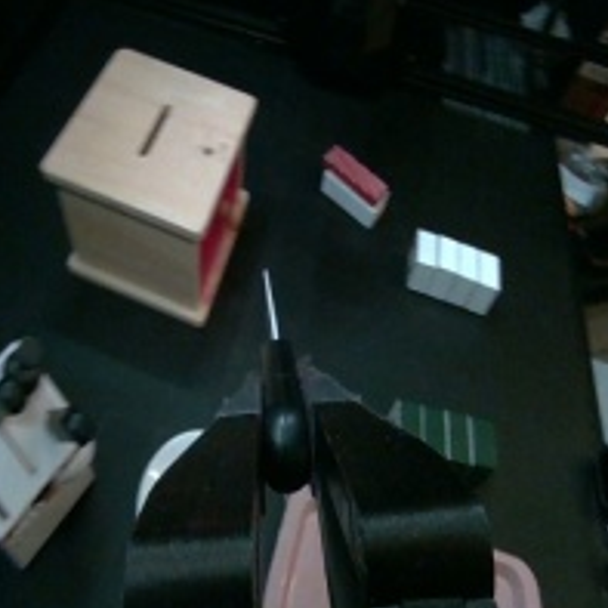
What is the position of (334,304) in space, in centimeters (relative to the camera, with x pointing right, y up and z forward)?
(3.1, 0.0, 49.4)

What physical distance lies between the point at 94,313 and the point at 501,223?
45.2 centimetres

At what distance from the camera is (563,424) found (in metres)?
0.475

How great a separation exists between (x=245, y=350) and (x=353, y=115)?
28.9cm

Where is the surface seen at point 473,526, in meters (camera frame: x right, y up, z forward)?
(0.026, -0.025, 0.074)

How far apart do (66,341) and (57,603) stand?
171 millimetres

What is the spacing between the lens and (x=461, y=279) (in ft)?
1.603

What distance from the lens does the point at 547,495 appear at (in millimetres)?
442

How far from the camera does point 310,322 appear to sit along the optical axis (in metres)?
0.480

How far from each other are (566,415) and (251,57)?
0.484 meters

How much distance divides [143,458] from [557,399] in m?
0.393

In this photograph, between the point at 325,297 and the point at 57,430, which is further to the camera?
the point at 325,297

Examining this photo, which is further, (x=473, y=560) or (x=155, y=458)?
(x=155, y=458)

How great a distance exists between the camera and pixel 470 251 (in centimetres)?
49.4

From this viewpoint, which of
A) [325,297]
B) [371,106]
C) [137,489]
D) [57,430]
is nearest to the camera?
[57,430]

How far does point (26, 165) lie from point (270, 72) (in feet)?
1.004

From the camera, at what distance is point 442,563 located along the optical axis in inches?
2.87

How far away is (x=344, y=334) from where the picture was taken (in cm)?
48.1

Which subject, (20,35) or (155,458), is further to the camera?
(20,35)

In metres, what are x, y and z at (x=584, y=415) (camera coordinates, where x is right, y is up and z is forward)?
(0.272, -0.081, 0.483)

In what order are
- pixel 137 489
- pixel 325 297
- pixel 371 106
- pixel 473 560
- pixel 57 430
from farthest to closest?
pixel 371 106, pixel 325 297, pixel 137 489, pixel 57 430, pixel 473 560

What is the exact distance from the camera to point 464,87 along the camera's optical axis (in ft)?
2.170

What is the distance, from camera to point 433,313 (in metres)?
0.507
